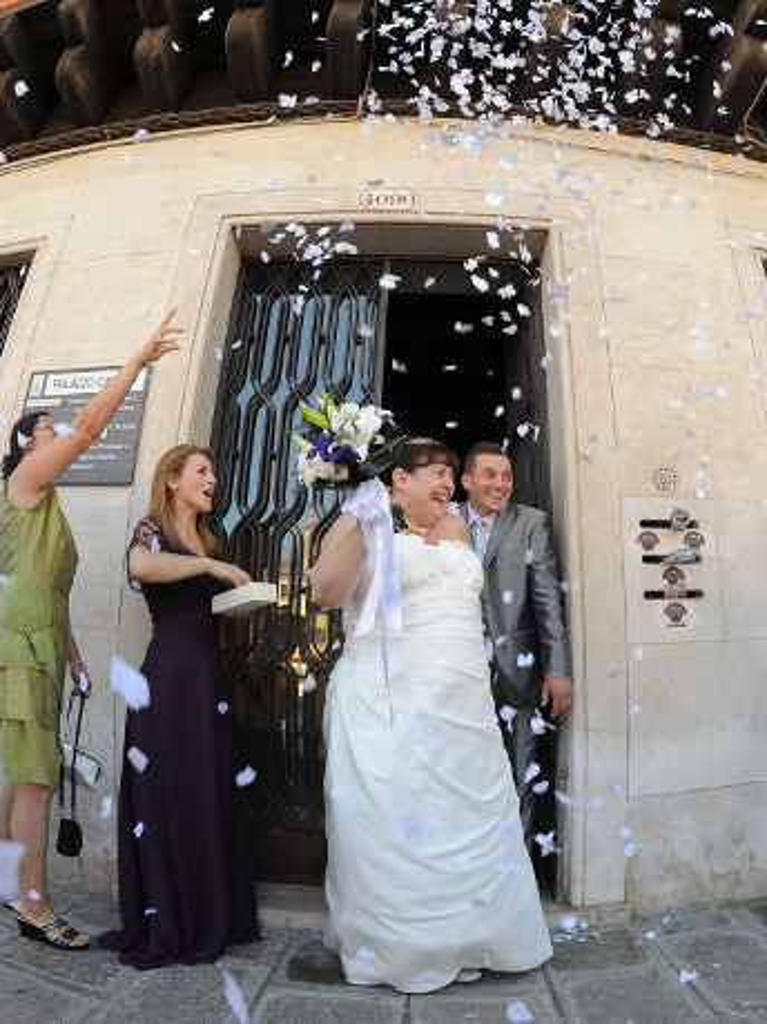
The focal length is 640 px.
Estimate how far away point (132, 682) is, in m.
2.837
